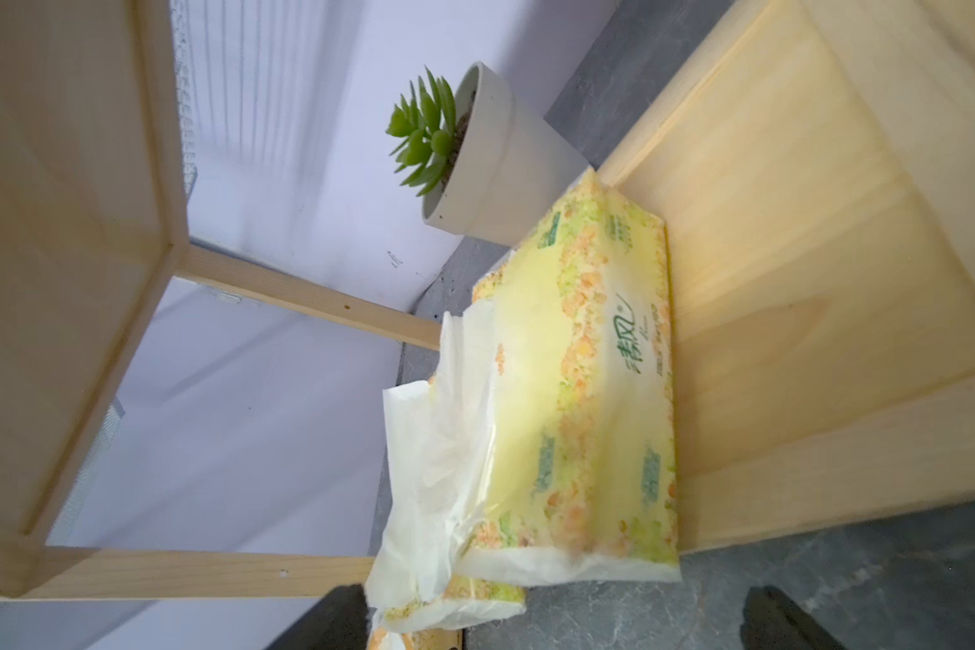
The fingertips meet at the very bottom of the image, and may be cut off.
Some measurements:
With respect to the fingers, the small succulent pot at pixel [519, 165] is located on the left.
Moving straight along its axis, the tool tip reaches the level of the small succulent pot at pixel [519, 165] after 0.209 m.
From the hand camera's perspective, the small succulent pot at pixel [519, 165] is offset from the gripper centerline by 0.076 m up.
